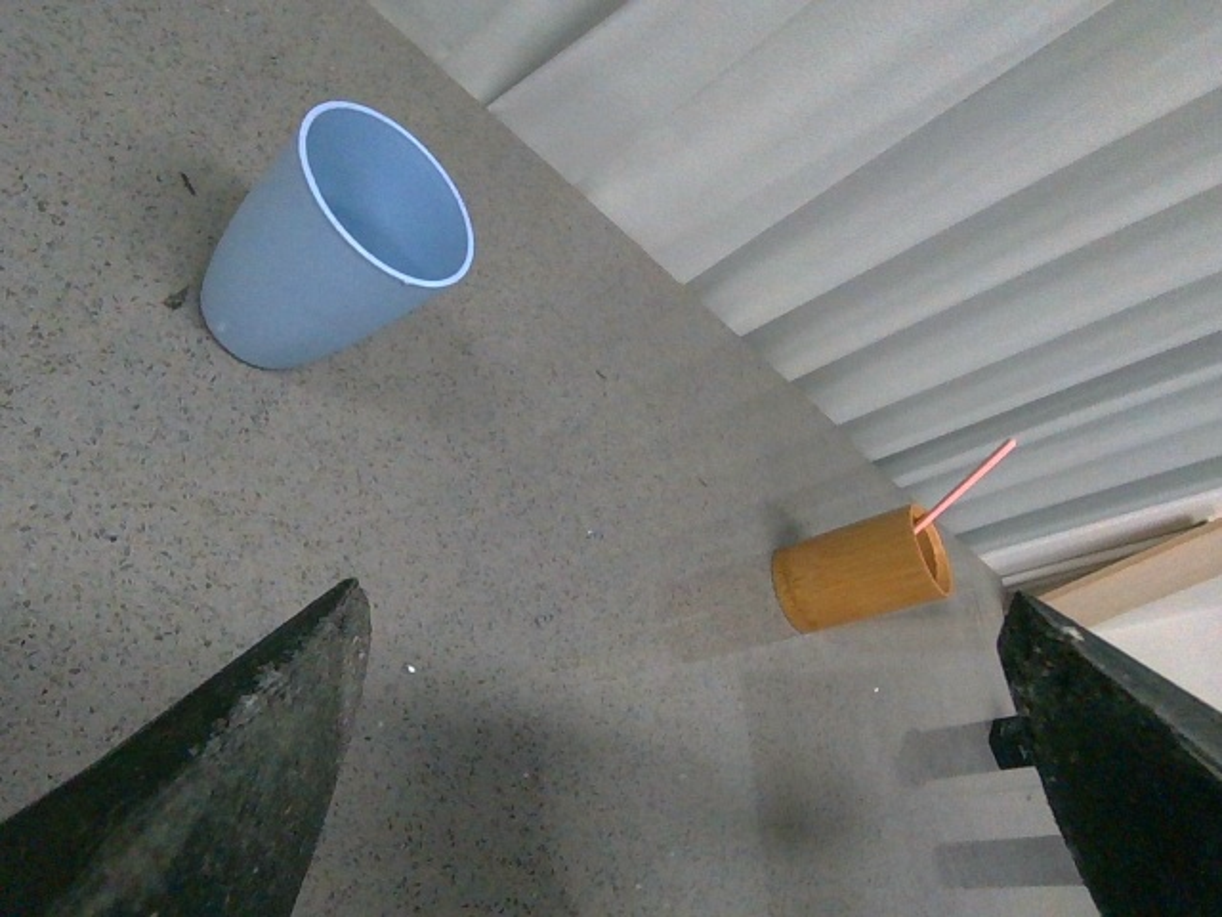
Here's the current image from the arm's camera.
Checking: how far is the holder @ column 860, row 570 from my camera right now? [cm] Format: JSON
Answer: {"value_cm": 60.7}
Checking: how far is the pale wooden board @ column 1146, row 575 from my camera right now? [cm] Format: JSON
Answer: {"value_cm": 107.4}
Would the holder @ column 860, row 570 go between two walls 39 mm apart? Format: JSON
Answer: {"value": false}
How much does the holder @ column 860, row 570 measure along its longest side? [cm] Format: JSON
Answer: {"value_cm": 14.4}
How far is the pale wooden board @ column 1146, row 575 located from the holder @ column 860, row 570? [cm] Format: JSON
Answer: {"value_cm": 73.6}
